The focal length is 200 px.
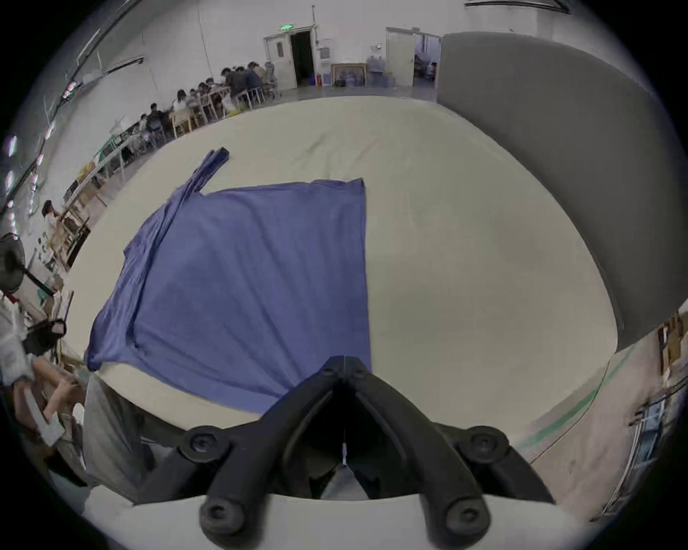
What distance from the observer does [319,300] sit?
0.236m

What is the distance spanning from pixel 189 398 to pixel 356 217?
13.78 inches

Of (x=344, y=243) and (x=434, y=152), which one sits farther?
(x=434, y=152)

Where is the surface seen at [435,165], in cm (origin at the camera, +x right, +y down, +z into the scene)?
(20.9, -24.9, 39.2)

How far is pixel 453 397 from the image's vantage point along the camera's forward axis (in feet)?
0.553

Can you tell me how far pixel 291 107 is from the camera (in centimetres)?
80.9

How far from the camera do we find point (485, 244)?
267mm

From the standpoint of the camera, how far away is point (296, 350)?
8.21 inches

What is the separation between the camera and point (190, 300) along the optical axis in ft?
0.791

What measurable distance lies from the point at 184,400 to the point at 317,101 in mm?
1330

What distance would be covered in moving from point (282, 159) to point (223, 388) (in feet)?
1.590

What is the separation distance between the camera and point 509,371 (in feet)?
0.564

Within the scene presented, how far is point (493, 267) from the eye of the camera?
9.65 inches

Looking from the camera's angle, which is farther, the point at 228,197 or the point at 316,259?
the point at 228,197

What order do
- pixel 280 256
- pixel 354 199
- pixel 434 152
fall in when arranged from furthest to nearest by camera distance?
pixel 434 152 → pixel 354 199 → pixel 280 256

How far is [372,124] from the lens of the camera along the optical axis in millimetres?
558

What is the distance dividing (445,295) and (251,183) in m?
0.428

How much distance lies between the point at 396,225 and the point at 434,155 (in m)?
0.303

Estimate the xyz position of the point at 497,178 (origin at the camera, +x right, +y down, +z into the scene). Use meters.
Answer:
(0.385, -0.242, 0.376)

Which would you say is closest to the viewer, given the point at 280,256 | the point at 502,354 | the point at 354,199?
the point at 502,354

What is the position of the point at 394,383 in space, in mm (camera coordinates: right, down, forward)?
(51, 109, 184)

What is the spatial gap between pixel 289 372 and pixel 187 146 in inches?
48.17

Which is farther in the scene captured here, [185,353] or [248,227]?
[248,227]
